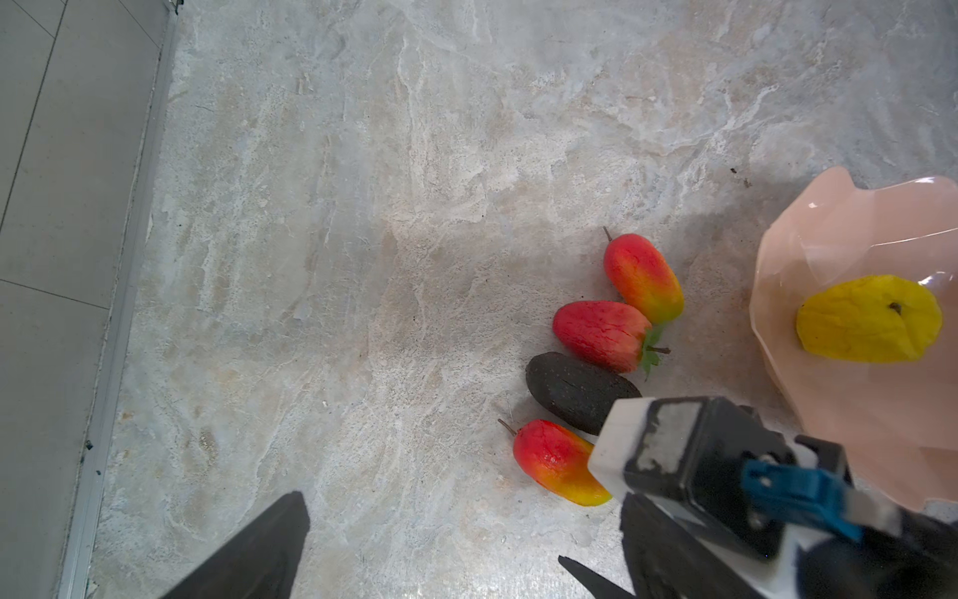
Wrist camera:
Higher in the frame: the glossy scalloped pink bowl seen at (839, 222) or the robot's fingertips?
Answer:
the glossy scalloped pink bowl seen at (839, 222)
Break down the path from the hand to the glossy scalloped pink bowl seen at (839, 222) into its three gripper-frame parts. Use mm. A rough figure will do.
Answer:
365 mm right, 12 mm up, 261 mm forward
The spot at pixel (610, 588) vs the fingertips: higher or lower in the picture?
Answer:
lower
